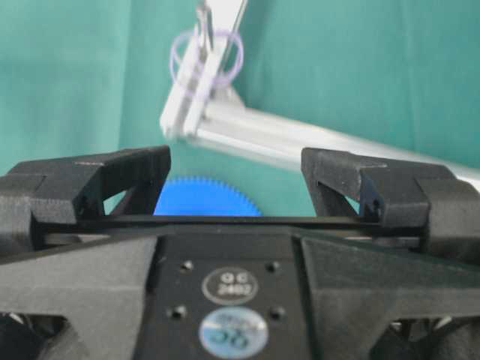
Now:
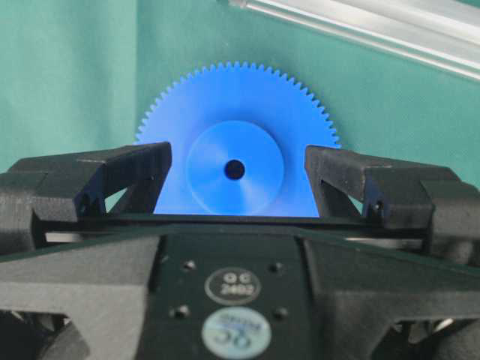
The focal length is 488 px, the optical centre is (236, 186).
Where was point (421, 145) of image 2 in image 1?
hidden
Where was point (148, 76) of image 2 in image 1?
hidden
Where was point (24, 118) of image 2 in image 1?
hidden
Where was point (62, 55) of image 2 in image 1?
hidden
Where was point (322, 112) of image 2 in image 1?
hidden
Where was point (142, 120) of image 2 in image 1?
hidden
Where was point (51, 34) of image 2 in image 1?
hidden
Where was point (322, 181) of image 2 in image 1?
on the gripper
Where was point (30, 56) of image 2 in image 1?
hidden
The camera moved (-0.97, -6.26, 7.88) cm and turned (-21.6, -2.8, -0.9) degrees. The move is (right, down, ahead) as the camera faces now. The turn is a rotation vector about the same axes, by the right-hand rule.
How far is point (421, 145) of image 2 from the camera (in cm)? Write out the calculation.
Same point in image 1: hidden, so can't triangulate
Estimated depth ≈ 25.6 cm
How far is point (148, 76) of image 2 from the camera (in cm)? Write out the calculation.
Same point in image 1: hidden, so can't triangulate
Estimated depth ≈ 25.8 cm
